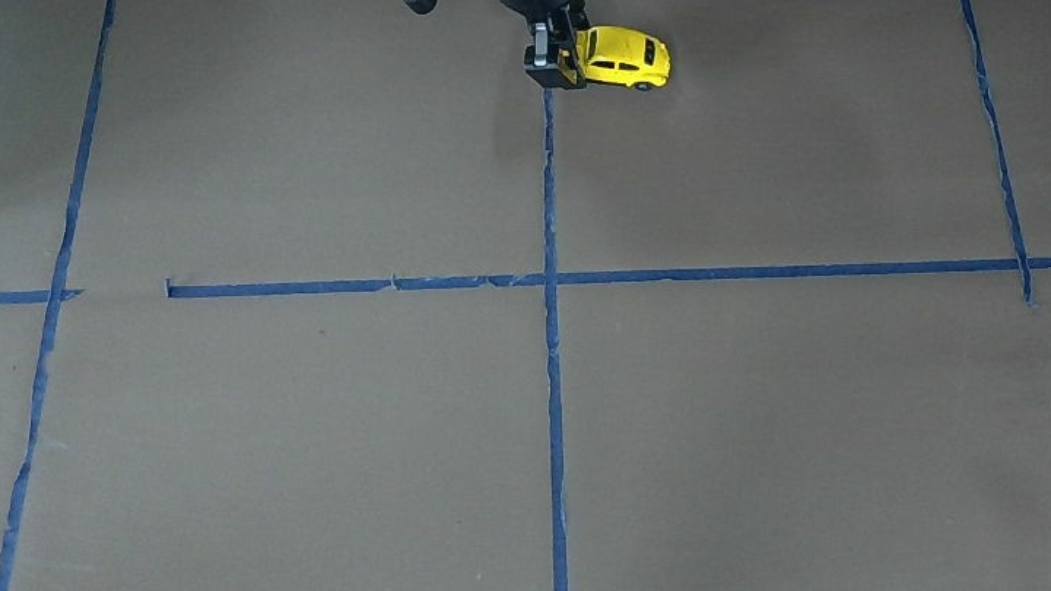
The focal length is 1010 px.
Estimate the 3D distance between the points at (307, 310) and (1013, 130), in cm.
63.5
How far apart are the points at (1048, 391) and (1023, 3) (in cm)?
37.3
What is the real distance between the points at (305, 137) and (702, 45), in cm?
36.4
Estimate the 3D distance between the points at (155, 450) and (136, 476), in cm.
2.2
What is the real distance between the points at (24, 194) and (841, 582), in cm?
73.0
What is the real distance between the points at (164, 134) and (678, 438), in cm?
50.9
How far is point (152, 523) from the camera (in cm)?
74.7
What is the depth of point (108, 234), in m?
0.84
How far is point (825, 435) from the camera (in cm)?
79.0
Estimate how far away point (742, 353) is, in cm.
81.5
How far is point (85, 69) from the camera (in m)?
0.89
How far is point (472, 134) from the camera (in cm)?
88.2
